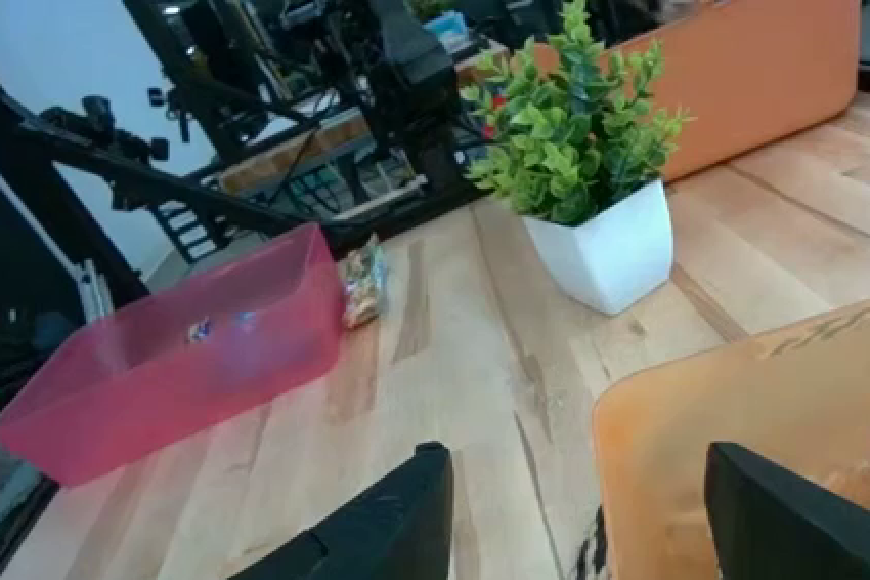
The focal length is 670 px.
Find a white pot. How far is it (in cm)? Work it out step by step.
Location: (609, 255)
Edge pixels: (549, 272), (673, 236)
Apparent span = √((673 − 549)² + (272 − 236)²) = 129 px
Real span ≈ 8.0 cm
Distance from the camera = focal length × real span / apparent span = 670 × 8.0 / 129 = 41.6 cm
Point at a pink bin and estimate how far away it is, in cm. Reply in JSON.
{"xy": [228, 339], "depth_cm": 47.1}
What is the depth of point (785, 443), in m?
0.243
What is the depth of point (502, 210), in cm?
65.3
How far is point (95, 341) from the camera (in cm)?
60.7
